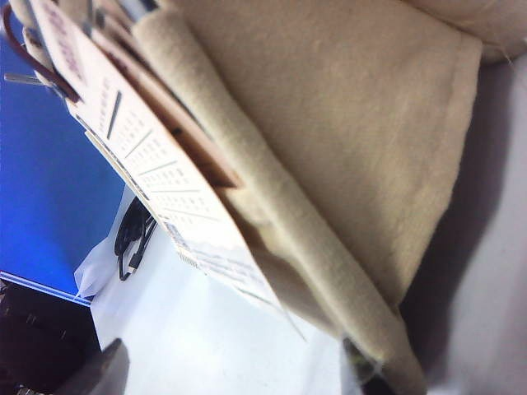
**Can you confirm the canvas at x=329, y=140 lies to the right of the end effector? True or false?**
true

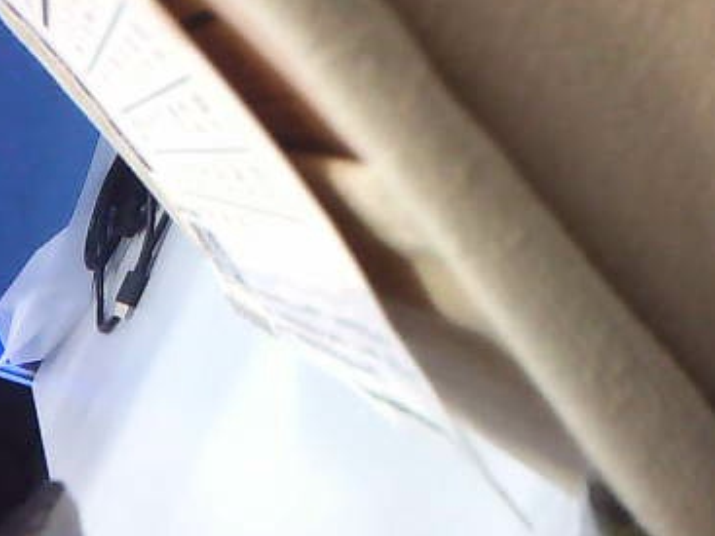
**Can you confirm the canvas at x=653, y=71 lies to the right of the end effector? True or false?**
true

